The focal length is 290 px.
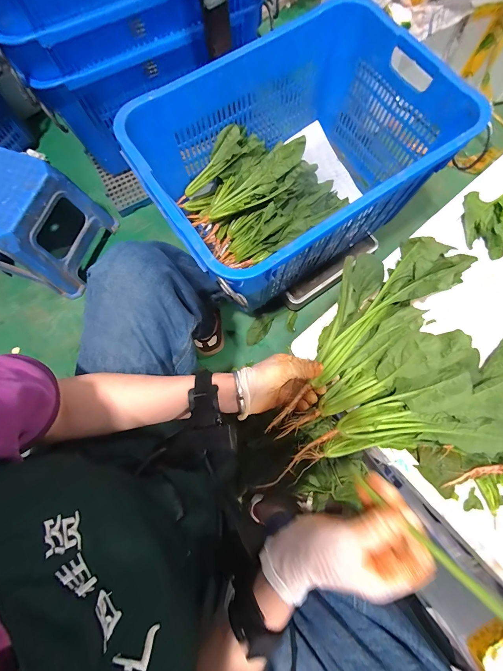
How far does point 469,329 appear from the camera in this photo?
474 mm

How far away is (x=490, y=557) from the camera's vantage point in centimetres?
37.2

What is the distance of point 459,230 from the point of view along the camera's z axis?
49.5cm

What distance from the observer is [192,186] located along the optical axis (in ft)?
2.320

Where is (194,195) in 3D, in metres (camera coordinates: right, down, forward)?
(-0.148, -0.369, 0.752)

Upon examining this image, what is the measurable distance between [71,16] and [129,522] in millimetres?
842

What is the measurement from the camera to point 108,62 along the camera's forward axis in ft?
2.024

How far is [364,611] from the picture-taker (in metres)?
0.355

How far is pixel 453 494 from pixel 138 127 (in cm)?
83.3

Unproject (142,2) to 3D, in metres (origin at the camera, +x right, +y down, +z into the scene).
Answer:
(-0.215, -0.658, 0.561)

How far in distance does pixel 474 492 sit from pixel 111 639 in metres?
0.479

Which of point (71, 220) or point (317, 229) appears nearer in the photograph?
point (317, 229)

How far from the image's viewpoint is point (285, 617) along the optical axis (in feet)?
0.876

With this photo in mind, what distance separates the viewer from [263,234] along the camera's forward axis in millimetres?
666

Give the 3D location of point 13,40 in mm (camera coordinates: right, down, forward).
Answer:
(-450, -560, 544)

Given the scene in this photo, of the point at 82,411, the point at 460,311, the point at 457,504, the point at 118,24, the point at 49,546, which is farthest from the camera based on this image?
the point at 118,24

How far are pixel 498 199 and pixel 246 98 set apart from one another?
1.809ft

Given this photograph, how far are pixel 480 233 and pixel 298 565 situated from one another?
572mm

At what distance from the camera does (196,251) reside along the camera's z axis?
46.2 centimetres

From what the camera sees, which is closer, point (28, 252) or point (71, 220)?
point (28, 252)

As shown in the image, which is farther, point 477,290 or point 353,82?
point 353,82

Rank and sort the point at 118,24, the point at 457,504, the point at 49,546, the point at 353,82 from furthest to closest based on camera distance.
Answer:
the point at 353,82 → the point at 118,24 → the point at 457,504 → the point at 49,546

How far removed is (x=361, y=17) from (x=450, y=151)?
35.0 centimetres
